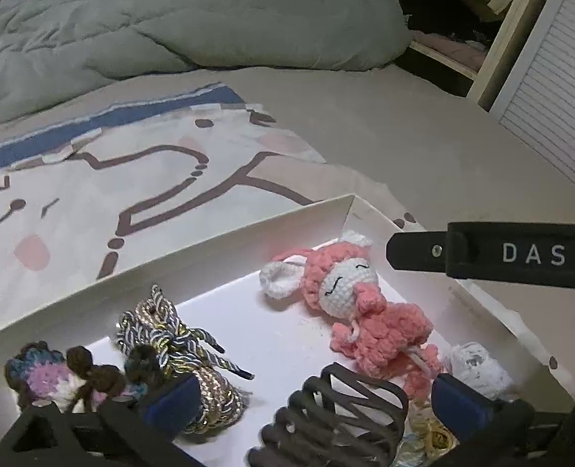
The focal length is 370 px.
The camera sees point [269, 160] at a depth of 0.397m.
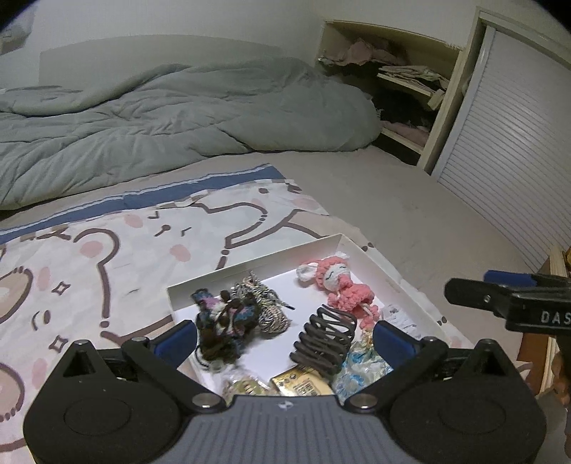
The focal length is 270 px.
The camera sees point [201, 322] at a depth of 0.288m.
